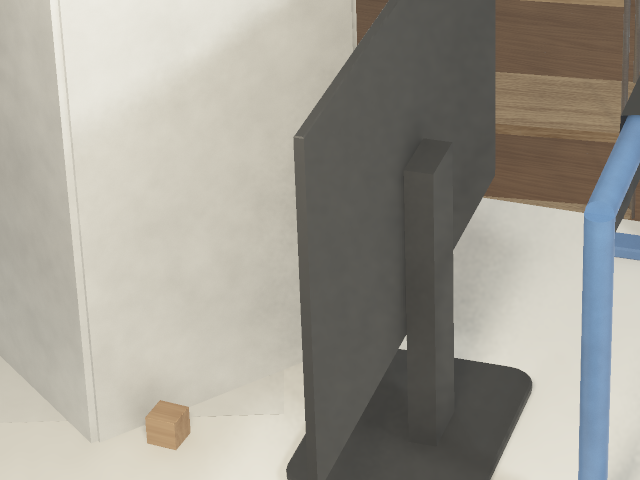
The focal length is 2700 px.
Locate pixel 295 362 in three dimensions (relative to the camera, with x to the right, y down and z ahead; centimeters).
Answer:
(-2.2, 11.1, 244.6)

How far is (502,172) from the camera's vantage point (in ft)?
14.813

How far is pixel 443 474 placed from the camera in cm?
228.2

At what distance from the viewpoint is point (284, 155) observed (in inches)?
91.82

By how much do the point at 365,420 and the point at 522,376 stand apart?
0.504ft

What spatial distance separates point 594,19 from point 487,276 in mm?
2485

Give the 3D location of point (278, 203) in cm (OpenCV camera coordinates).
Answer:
(-3.6, -3.2, 235.2)

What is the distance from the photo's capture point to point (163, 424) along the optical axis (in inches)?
91.77

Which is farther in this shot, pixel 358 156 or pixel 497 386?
pixel 497 386

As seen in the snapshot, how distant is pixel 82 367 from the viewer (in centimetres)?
231.5

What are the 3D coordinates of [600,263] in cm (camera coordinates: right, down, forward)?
(21.8, 1.8, 209.3)

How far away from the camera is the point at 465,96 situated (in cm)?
234.7

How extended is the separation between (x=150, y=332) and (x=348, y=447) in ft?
0.649

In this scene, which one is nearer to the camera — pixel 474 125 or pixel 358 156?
pixel 358 156

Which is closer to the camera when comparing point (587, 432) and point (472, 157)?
point (587, 432)

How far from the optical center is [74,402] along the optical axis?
7.730ft

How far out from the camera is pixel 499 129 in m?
4.152

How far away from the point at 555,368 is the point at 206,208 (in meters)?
0.362

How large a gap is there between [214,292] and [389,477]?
22.9 centimetres

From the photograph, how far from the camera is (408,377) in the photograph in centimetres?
228.8

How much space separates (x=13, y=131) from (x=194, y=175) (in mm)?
157
